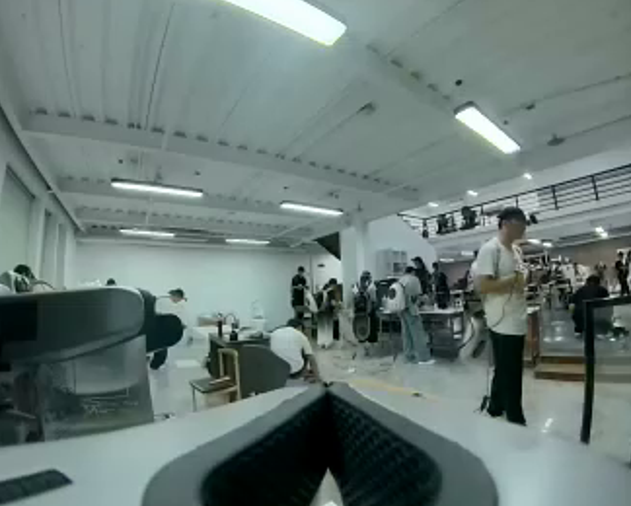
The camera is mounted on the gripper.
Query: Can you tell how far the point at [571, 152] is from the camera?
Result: Roughly 9.5 ft from the viewpoint.
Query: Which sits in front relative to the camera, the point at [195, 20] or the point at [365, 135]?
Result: It looks like the point at [195, 20] is nearer.
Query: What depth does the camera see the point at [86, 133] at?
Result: Close to 7.7 ft.
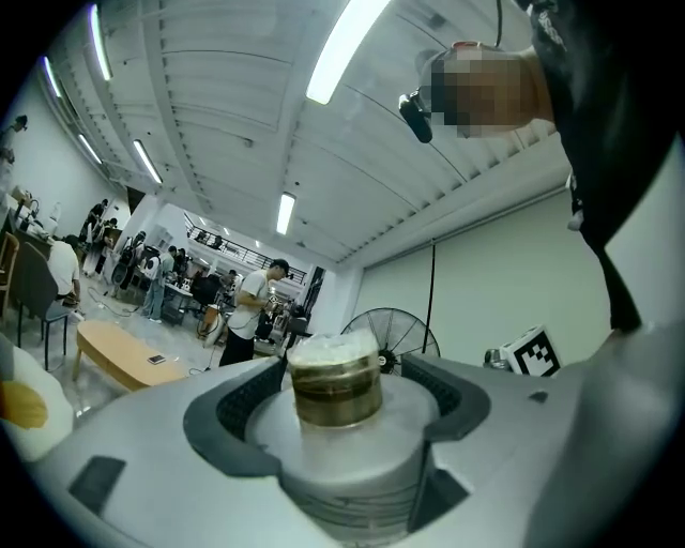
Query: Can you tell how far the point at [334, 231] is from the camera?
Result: Roughly 10.1 ft from the viewpoint.
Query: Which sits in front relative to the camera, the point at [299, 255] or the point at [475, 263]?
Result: It looks like the point at [475, 263] is nearer.
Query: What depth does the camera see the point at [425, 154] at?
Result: Close to 4.2 ft.
